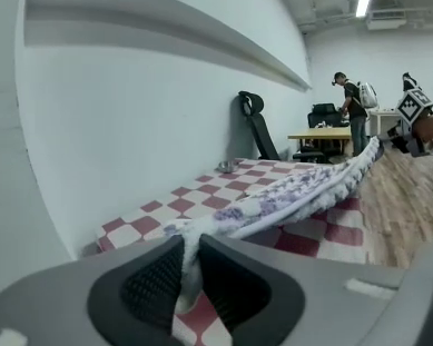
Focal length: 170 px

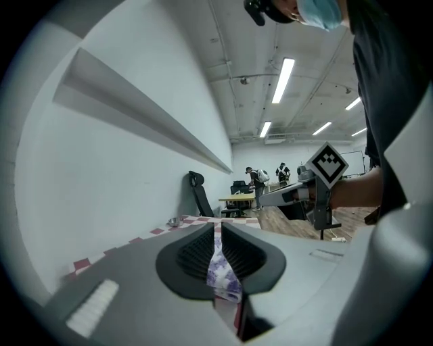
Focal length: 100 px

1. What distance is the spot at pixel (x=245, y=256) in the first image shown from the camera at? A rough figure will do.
8cm
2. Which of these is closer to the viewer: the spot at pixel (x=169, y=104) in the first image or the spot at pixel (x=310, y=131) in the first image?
the spot at pixel (x=169, y=104) in the first image
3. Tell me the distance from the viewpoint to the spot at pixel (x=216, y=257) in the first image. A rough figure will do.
9cm
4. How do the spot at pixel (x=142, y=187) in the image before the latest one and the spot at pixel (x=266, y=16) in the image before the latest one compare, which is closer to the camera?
the spot at pixel (x=142, y=187) in the image before the latest one
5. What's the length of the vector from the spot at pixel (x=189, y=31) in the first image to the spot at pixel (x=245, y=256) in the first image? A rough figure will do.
94cm
